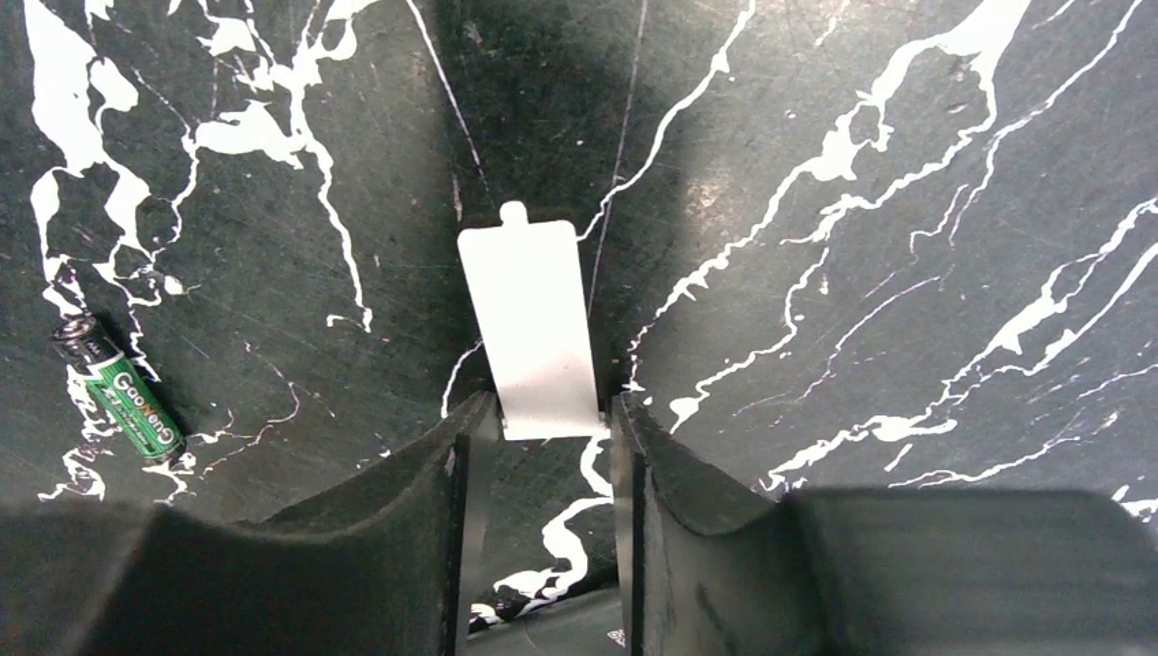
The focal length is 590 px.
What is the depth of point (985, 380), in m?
0.14
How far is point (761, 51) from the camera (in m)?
0.10
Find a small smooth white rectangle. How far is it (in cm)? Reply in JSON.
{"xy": [520, 258], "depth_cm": 12.4}
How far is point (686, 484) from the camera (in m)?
0.09
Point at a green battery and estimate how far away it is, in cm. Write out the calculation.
Pixel: (82, 342)
Opposite edges: (65, 320), (172, 457)
Size in pixels = √((172 − 65)² + (457 − 320)²) = 174 px
Physical size ≈ 4.3 cm
Depth = focal length × physical size ÷ size in pixels = 590 × 4.3 ÷ 174 = 14.6 cm
